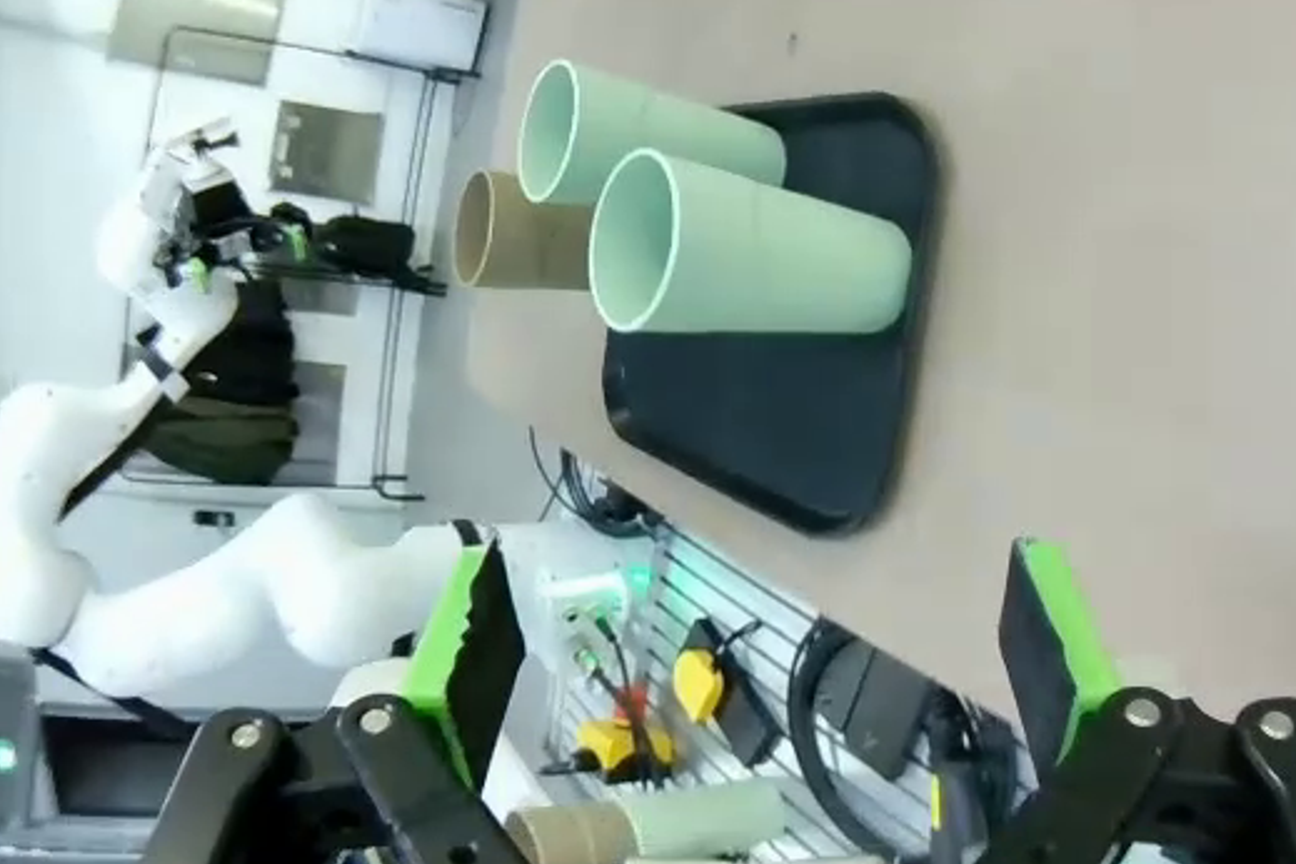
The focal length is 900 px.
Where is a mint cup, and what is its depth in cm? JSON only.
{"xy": [747, 258], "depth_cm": 41.2}
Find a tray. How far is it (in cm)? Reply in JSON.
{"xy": [792, 413], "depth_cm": 56.4}
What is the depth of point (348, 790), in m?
0.089
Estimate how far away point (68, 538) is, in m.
3.330
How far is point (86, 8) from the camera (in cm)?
309.3
